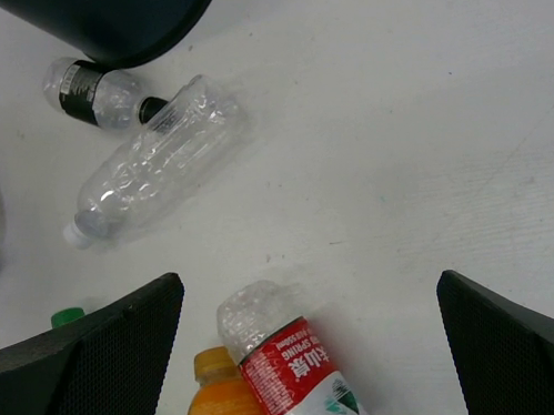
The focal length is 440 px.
Input: Looking at this photo, what's the depth of the red-labelled bottle at (294, 384)? Roughly is fine.
Output: The camera is 289 millimetres from the red-labelled bottle at (294, 384).
Input: Estimate how far from the lens point (372, 216) is. Roughly is fine.
Output: It's roughly 339 millimetres from the lens.
Input: What's the range from the camera to point (503, 97)? Roughly is fine.
Output: Point (503, 97) sits about 304 millimetres away.
